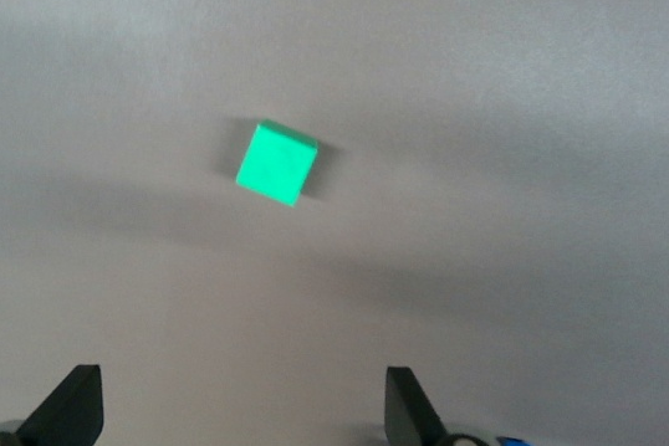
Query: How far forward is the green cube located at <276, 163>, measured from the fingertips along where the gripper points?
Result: About 12 centimeters
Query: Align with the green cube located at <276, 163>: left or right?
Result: Right
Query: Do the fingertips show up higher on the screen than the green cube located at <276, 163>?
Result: No
